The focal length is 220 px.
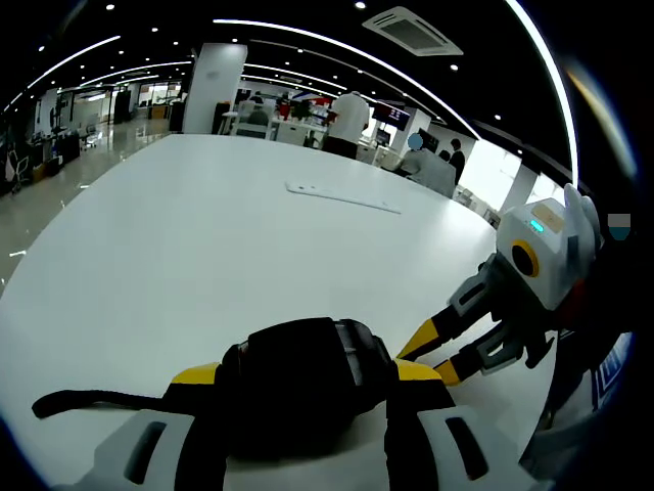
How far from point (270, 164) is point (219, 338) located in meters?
0.492

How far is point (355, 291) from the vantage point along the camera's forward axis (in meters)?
0.236

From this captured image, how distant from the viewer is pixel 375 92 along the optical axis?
5.238m

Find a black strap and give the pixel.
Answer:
(73,404)

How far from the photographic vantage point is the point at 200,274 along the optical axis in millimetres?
189

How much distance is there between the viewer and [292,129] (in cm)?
264.8

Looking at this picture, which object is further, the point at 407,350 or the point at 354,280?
the point at 354,280

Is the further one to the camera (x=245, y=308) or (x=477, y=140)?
(x=477, y=140)

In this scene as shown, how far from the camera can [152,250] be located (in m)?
0.189

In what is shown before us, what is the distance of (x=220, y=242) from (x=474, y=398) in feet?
1.109

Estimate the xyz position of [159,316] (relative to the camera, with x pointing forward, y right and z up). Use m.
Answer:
(0.141, -0.128, -0.046)

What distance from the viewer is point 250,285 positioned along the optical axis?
7.83 inches

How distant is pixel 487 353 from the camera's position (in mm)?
117

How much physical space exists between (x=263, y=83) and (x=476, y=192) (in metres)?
7.095

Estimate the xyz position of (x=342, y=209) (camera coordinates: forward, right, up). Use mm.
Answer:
(408, 53, 98)

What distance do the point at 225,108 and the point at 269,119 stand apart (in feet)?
8.139

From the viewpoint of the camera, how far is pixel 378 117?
10.701 ft

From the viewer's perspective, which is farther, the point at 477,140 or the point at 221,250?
the point at 477,140
